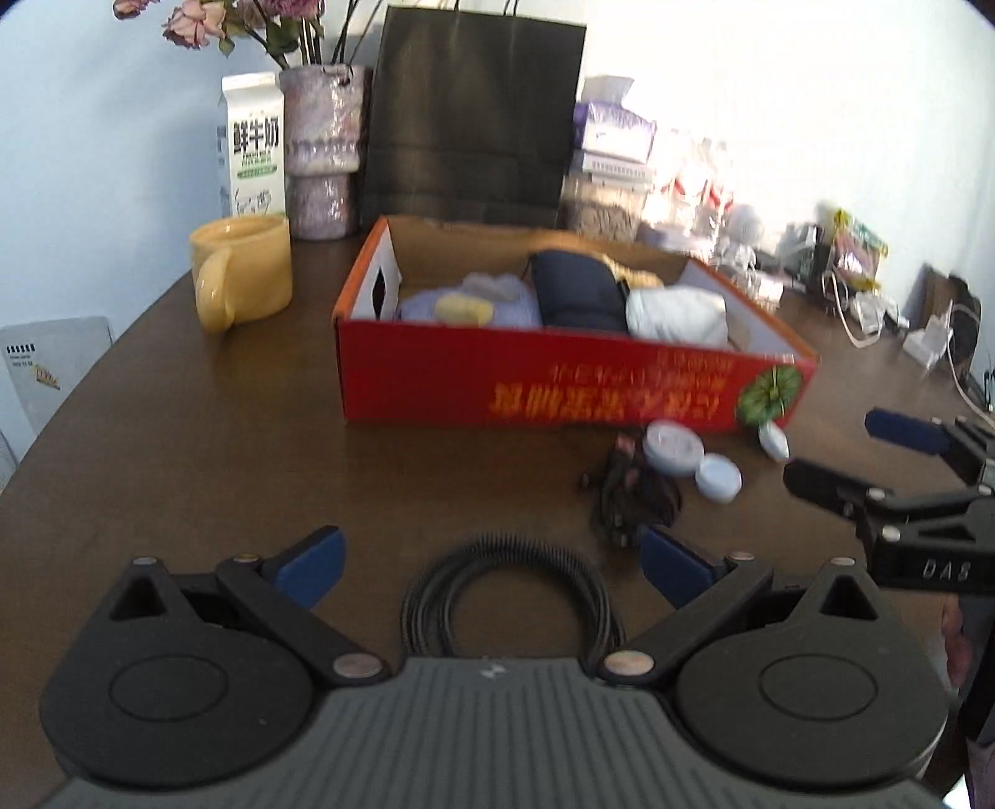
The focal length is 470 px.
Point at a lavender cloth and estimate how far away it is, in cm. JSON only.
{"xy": [497, 305], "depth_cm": 31.1}
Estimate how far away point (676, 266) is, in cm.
46.2
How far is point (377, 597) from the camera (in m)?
0.185
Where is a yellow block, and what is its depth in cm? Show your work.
Location: (462, 308)
Edges: (433, 306), (493, 311)
Span in the image = √((493 - 433)² + (311 - 306)²) = 60 px
True span ≈ 3.9 cm
Depth = focal length · true span / span in the image = 470 · 3.9 / 60 = 30.6 cm
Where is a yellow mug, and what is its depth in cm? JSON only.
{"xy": [242, 277], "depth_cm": 33.5}
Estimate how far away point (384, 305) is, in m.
0.353
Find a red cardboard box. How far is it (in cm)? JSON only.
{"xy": [559, 379], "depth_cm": 26.4}
